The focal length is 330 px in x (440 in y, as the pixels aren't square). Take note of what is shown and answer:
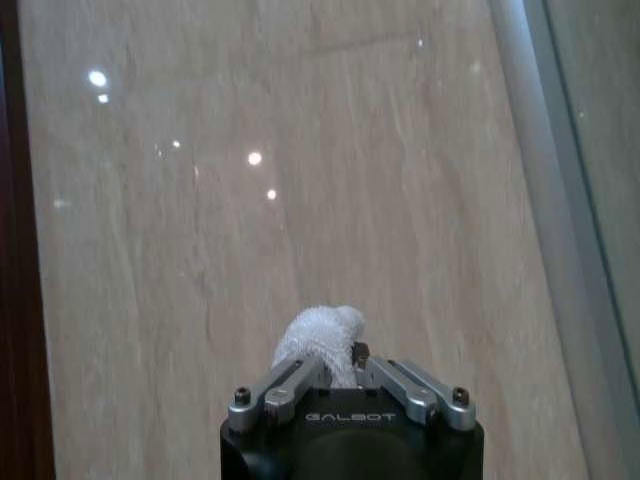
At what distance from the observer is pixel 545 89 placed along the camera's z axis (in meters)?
0.32

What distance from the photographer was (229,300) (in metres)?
0.32

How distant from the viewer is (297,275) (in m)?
0.32

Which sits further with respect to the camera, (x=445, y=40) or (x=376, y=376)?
(x=445, y=40)

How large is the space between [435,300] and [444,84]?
174 millimetres

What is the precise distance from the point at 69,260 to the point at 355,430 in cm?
33.3

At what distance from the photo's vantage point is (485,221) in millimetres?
336

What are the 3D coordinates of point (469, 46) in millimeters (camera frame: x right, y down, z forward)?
(159, -160, 358)

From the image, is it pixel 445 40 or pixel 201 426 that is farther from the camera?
pixel 445 40

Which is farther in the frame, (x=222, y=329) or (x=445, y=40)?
(x=445, y=40)

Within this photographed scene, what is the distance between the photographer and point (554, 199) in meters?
0.32

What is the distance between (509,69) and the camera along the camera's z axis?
346 millimetres

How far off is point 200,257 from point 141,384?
0.10m

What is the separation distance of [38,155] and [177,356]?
206mm

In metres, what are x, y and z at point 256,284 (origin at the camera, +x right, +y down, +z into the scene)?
(-0.067, 0.031, 0.322)

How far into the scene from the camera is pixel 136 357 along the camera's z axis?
312 mm

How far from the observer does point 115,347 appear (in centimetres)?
31.2

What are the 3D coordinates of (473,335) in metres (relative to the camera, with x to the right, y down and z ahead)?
(0.147, 0.069, 0.322)

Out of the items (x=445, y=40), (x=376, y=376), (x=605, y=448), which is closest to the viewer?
(x=376, y=376)

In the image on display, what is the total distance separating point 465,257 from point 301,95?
211mm

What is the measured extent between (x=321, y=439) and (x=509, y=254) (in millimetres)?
293

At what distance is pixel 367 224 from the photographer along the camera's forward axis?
332 mm

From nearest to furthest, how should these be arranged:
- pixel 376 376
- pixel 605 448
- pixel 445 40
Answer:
pixel 376 376
pixel 605 448
pixel 445 40
